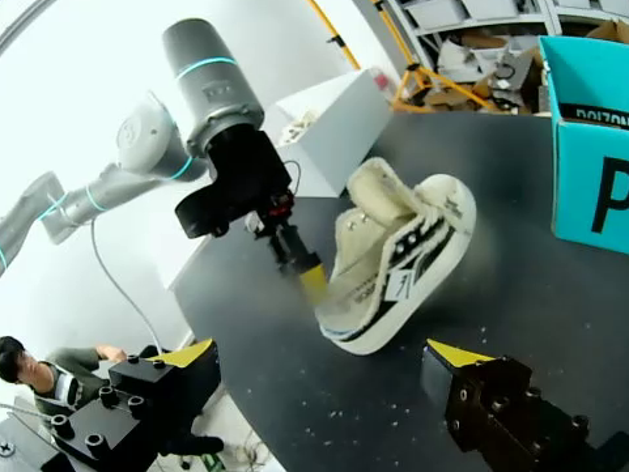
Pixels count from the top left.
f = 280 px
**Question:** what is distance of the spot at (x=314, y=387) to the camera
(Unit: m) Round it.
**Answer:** around 0.30 meters

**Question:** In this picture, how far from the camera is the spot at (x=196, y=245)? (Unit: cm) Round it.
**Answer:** around 122 centimeters

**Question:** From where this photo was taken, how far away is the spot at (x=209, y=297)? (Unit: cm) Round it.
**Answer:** around 58 centimeters

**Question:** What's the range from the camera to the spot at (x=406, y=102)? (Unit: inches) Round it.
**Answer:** around 77 inches

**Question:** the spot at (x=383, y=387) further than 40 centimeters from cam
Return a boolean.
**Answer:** false

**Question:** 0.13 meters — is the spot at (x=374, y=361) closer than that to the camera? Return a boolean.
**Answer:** false

